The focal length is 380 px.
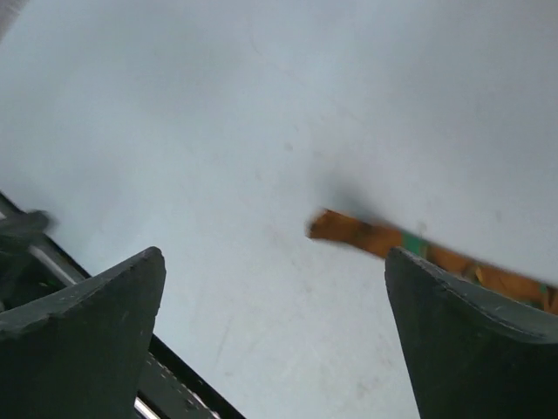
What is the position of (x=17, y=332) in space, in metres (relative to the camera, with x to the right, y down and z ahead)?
(-0.051, 0.024, 0.071)

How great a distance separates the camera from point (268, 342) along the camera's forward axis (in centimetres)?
38.8

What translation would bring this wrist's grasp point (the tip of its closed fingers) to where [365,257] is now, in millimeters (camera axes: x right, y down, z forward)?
(88, 29, 224)

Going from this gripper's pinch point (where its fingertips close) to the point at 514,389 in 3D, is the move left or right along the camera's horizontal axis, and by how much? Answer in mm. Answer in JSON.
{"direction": "right", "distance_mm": 46}

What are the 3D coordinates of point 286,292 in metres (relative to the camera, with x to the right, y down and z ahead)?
(0.007, 0.085, 0.385)

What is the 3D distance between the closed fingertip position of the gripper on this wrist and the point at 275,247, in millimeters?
237

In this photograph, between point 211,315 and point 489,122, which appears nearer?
point 489,122

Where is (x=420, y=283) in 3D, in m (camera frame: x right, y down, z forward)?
(0.043, 0.022, 0.113)

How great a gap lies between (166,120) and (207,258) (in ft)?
0.507

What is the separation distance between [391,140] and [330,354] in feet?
0.731

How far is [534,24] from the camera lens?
350 millimetres

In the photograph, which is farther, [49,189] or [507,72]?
[49,189]

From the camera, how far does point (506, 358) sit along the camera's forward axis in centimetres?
7.1

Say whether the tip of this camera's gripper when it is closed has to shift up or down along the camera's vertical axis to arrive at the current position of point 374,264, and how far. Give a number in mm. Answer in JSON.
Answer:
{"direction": "down", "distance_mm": 36}

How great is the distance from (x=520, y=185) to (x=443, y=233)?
8.3 centimetres

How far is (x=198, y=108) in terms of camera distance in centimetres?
39.6

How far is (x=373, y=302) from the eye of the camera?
37.3 centimetres

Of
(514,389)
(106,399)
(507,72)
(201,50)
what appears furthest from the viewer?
(201,50)

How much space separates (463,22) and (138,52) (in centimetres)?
33.3

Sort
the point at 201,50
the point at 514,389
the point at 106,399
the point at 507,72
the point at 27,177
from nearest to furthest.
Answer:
the point at 514,389 → the point at 106,399 → the point at 507,72 → the point at 201,50 → the point at 27,177

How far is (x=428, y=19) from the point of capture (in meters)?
0.363

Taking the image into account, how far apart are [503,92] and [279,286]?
0.287 meters

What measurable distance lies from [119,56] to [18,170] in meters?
0.176

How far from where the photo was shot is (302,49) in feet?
1.247

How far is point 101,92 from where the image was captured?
411mm

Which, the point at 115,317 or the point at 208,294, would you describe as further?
the point at 208,294

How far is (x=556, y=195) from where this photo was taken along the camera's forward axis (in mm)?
349
